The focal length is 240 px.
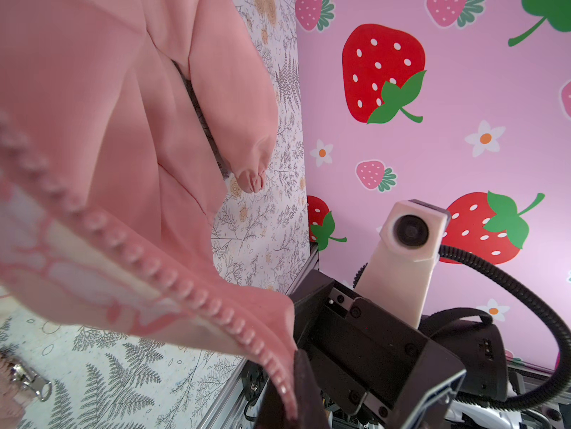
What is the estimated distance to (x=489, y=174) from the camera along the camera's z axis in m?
0.483

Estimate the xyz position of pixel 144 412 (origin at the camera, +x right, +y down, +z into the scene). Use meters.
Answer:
(-0.127, 0.168, 0.214)

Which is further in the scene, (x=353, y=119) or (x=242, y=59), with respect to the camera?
(x=353, y=119)

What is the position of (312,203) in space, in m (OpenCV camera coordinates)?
(0.075, -0.027, 0.666)

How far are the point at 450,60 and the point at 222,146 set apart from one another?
48.3 cm

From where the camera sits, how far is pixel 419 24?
0.470 m

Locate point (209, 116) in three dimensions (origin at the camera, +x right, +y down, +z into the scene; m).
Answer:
(-0.074, -0.089, 0.241)

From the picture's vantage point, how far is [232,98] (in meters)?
0.239

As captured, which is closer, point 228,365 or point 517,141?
point 228,365

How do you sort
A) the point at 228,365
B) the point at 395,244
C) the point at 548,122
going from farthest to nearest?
1. the point at 548,122
2. the point at 228,365
3. the point at 395,244

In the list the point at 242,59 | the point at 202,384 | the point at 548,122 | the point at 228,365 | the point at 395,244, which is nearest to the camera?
the point at 395,244

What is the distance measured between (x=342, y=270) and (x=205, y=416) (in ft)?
1.592

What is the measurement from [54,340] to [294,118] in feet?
1.551

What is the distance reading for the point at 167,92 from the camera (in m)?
0.199

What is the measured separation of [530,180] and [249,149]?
557 millimetres

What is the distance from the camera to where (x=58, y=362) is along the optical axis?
6.21 inches

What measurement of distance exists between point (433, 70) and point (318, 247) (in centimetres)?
46.3

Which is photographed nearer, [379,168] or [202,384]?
[202,384]

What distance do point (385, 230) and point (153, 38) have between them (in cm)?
21.1

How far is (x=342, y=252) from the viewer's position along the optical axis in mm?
672

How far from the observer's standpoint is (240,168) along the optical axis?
27.0cm

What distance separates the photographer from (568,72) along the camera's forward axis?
0.404 meters

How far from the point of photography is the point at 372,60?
518 mm
